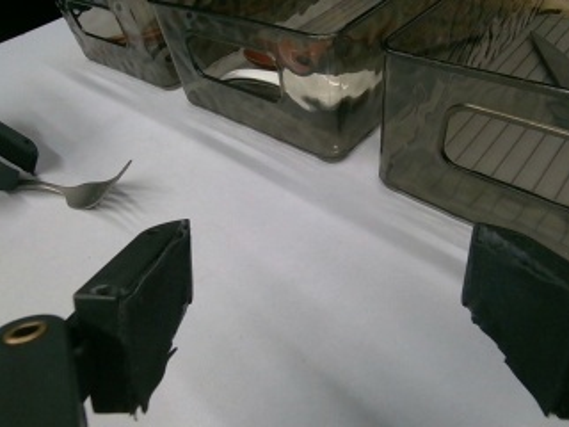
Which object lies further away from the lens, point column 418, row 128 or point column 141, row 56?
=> point column 141, row 56
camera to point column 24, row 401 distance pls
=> 47 millimetres
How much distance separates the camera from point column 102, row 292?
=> 64 millimetres
